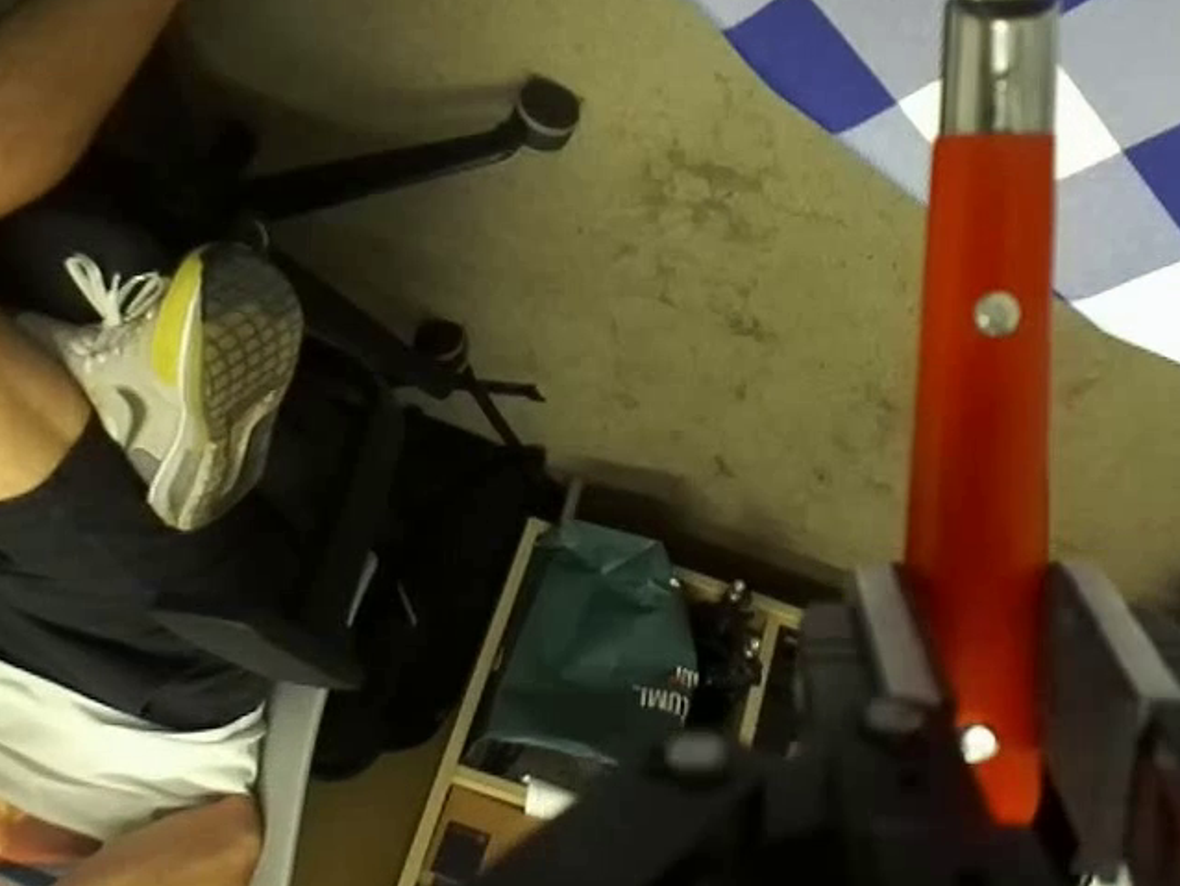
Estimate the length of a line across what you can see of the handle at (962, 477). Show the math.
Real span ≈ 1.6 cm
Endpoints: (910, 477), (1046, 479)
Span in the image = √((1046 - 910)² + (479 - 477)²) = 136 px
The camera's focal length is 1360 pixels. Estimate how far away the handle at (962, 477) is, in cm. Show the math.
Distance = focal length · real span / span in the image = 1360 · 1.6 / 136 = 16.0 cm
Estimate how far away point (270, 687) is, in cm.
130.3
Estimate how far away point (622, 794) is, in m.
0.116
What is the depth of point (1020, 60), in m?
0.152
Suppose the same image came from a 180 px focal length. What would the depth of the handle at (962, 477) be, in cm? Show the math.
Distance = focal length · real span / span in the image = 180 · 1.6 / 136 = 2.1 cm
